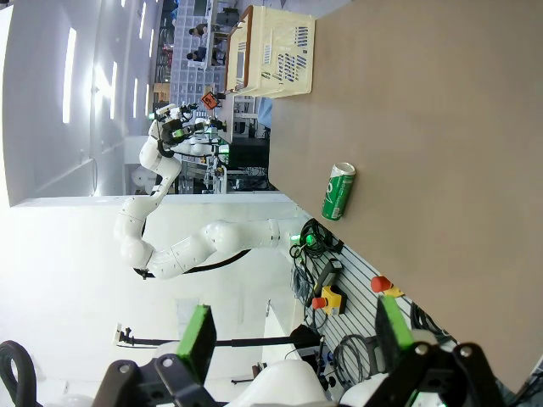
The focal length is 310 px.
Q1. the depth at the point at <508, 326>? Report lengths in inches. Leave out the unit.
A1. 11.8

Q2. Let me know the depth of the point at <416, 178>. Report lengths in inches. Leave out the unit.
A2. 19.2

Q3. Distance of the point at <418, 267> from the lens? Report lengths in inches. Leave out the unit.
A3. 19.2

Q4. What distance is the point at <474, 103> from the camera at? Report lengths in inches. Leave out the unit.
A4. 13.8

